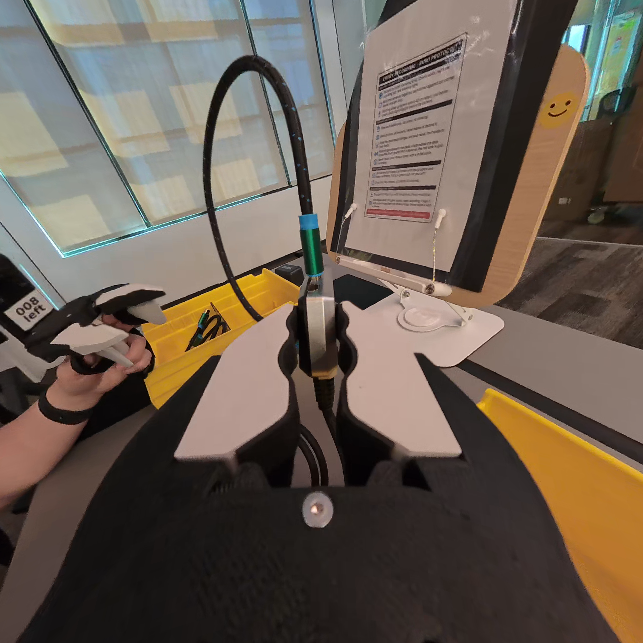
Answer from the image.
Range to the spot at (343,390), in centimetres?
8.1 centimetres
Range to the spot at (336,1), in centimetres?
262.8 centimetres
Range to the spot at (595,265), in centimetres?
179.3 centimetres
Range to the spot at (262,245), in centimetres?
311.8 centimetres
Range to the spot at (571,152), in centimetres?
226.9 centimetres
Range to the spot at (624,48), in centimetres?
390.4 centimetres
